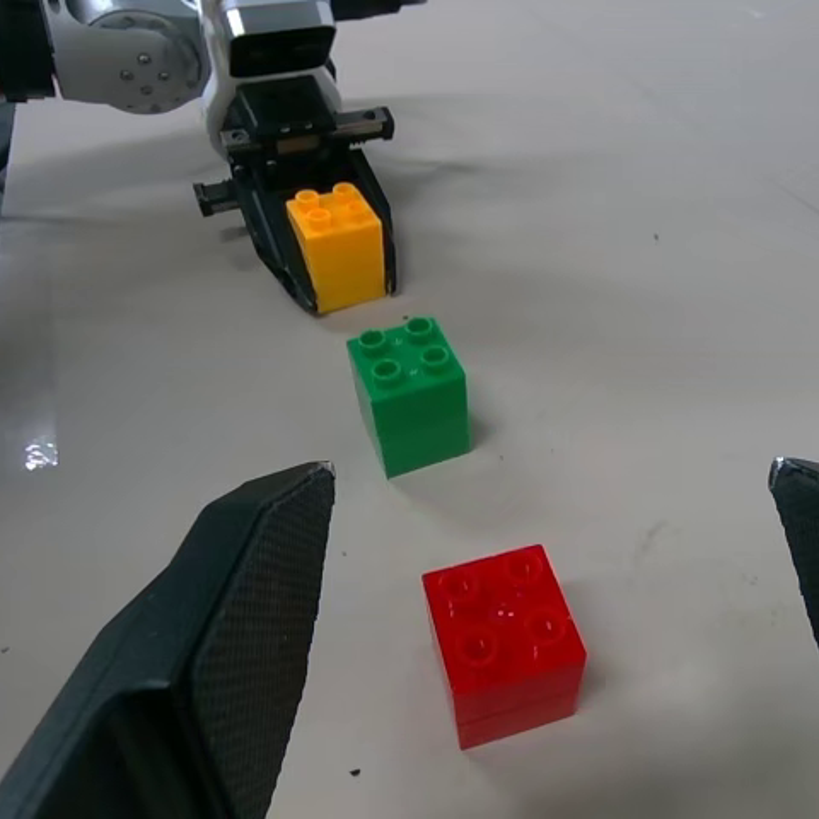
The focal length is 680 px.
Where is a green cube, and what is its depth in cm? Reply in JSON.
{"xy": [408, 374], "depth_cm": 20.4}
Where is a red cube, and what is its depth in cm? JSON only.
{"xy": [511, 649], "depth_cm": 14.5}
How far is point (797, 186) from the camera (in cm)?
36.0
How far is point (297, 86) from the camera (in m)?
0.29
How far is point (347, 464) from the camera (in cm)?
22.8
